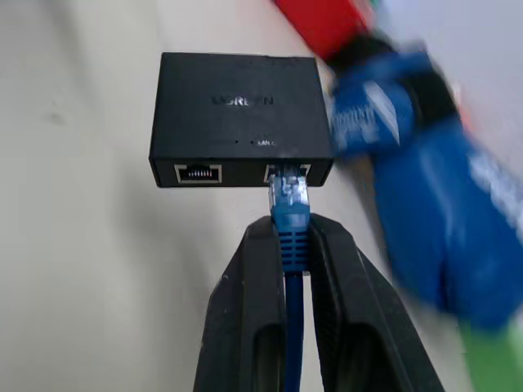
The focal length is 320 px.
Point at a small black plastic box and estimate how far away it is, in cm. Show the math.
Location: (237, 116)
Opposite edges: (154, 120), (327, 120)
Apparent span = 327 - 154 = 173 px
Real span ≈ 5.6 cm
Distance = focal length × real span / apparent span = 320 × 5.6 / 173 = 10.4 cm
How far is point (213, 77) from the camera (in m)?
0.112
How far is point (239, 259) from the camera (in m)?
0.078
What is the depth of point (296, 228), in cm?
8.8
